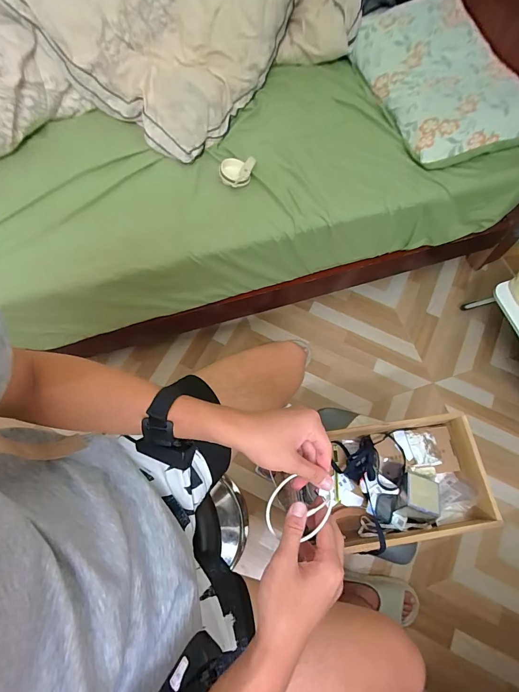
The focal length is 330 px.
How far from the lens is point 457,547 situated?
1.028m

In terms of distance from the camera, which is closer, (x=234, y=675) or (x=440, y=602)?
(x=234, y=675)

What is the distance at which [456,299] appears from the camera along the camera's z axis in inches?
56.32

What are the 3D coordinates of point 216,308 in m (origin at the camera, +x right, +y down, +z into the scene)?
(-0.143, -0.122, 1.156)

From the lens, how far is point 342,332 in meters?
1.382

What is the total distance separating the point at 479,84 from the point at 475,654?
69.97 inches

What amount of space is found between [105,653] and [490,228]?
1483 millimetres

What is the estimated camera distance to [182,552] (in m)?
0.412

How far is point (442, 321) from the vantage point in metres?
1.415

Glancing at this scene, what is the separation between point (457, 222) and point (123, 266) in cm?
104.2

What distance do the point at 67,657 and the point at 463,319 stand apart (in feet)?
5.245

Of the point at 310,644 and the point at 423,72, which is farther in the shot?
the point at 423,72

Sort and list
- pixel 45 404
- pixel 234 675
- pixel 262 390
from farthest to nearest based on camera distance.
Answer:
pixel 262 390
pixel 45 404
pixel 234 675

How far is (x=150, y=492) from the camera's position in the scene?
431 millimetres

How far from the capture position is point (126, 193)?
39.08 inches

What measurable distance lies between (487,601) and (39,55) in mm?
2047

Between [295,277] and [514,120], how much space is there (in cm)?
75.0

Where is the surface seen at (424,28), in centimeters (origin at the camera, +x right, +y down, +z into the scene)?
(54.2, -102.8, 113.4)

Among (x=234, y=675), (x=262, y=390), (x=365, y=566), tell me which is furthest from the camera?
(x=365, y=566)

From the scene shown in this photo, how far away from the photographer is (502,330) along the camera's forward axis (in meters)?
1.364

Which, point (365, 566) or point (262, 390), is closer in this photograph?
point (262, 390)

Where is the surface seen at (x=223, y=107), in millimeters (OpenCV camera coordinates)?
(-108, -734, 1095)

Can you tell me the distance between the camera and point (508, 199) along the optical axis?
1080 mm
